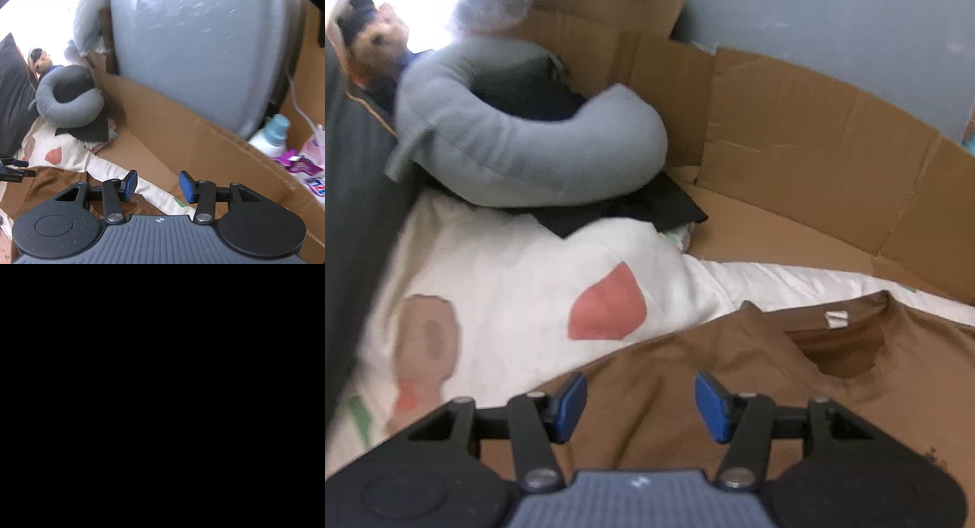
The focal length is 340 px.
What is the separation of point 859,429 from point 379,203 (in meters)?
0.34

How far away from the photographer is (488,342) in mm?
234

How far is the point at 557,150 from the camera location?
0.26 meters

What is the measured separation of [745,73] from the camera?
332 mm

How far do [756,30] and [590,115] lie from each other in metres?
0.22

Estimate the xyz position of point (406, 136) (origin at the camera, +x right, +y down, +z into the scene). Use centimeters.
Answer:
(-20.1, -11.5, 21.8)

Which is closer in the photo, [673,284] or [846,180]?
[673,284]

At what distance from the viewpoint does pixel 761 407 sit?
0.295 feet

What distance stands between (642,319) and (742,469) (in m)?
0.21

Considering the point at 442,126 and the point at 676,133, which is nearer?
the point at 442,126

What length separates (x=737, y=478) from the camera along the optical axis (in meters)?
0.06

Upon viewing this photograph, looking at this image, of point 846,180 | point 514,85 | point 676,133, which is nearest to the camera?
point 514,85

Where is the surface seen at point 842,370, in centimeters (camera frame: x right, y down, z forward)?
(17.6, 9.1, 26.0)

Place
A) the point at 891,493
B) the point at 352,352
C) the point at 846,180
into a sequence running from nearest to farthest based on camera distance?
the point at 891,493 < the point at 352,352 < the point at 846,180

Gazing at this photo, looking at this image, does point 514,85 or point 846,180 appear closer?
point 514,85

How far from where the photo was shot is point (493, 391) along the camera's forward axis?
225 millimetres

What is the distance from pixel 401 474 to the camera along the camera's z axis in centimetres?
4.5

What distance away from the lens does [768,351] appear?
26.3 cm

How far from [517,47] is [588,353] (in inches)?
14.16

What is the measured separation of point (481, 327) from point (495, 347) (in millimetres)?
20

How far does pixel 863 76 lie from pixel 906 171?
0.12m

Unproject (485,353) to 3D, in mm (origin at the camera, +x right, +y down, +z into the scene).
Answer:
(-126, 66, 231)

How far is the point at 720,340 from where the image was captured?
0.28 metres
